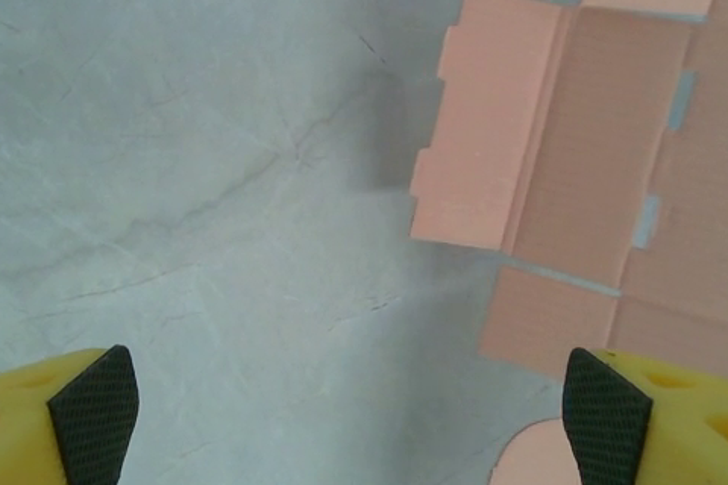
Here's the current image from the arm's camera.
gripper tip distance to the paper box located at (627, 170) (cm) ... 14.5
